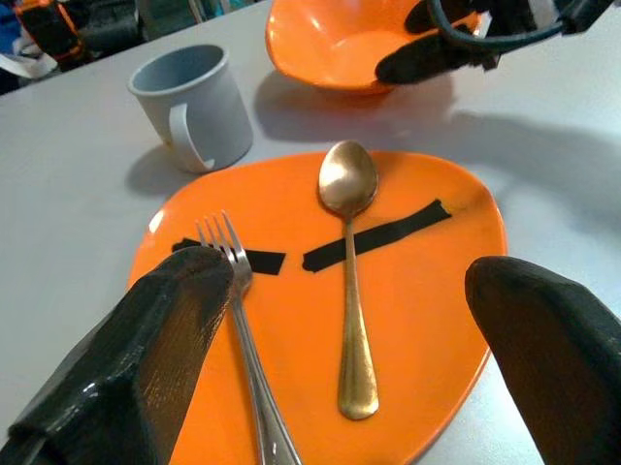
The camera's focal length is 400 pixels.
Input: What distance is the surface at (338, 393) from the camera at in centimeters? Leave out the unit.
Output: 19.1
Input: What distance is the surface at (112, 341) from the camera at in centimeters? Leave out the unit.
Output: 6.1
Input: What distance is the surface at (535, 207) from the camera at in centimeters? Leave out the unit.
Output: 24.9
Input: What distance is the surface at (574, 247) from the camera at in centimeters? Leave out the unit.
Output: 22.5
